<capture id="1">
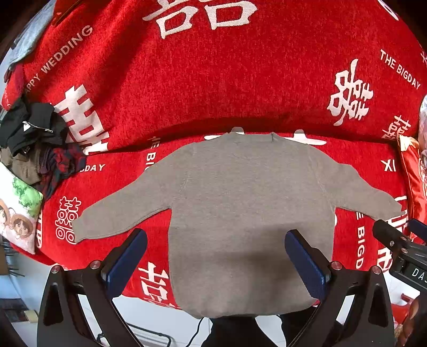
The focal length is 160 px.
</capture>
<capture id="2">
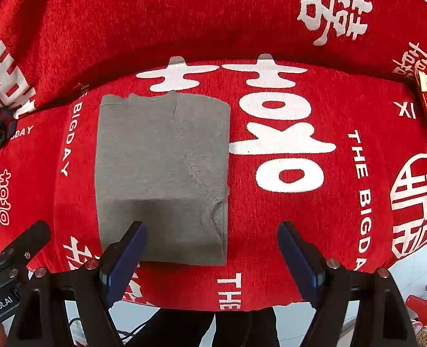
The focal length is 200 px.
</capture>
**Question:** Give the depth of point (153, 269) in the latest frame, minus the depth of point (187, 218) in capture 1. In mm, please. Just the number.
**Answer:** -83

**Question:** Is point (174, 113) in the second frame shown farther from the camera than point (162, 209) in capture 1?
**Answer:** no

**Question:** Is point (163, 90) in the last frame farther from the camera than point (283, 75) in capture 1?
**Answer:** yes

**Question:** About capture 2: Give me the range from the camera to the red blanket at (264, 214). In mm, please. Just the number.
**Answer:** 306

